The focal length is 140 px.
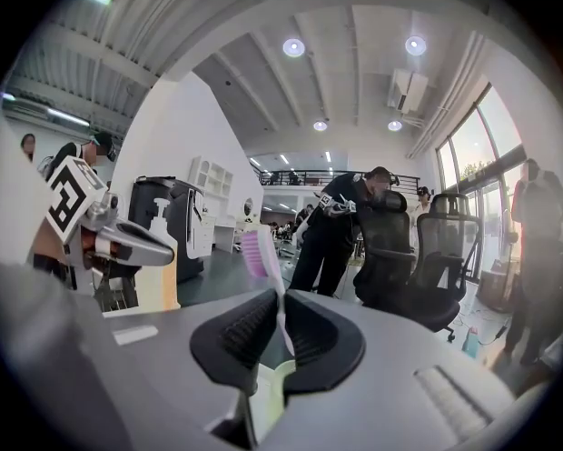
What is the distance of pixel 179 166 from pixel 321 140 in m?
5.801

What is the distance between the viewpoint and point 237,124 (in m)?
6.012

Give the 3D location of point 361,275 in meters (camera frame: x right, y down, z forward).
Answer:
(0.498, 0.310, 0.753)

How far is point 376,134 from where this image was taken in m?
4.452

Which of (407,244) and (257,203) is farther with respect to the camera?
(257,203)

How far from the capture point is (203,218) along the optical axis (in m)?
2.229

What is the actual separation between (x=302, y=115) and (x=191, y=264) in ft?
22.603

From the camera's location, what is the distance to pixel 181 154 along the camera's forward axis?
2024 millimetres

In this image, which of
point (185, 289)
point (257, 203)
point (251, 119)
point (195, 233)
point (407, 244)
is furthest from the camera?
point (251, 119)

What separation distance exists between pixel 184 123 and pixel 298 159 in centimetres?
612.6

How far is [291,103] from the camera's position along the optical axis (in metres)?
4.469

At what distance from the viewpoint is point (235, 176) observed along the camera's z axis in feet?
11.156

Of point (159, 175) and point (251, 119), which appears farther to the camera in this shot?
point (251, 119)

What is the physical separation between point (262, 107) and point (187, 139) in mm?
4613

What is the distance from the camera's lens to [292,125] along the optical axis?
575.8 centimetres

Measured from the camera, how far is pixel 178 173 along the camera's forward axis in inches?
81.77

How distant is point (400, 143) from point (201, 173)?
23.481 feet

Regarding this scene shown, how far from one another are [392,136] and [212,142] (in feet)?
21.903

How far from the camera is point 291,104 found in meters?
4.498

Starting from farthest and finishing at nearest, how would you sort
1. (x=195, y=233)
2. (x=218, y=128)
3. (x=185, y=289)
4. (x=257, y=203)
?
(x=257, y=203) > (x=218, y=128) > (x=195, y=233) > (x=185, y=289)

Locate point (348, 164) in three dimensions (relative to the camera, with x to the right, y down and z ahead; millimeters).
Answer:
(2848, -2613, 5196)

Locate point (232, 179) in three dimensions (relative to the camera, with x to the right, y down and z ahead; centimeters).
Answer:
(-120.4, -111.3, 312.2)

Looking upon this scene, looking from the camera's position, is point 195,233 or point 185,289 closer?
point 185,289
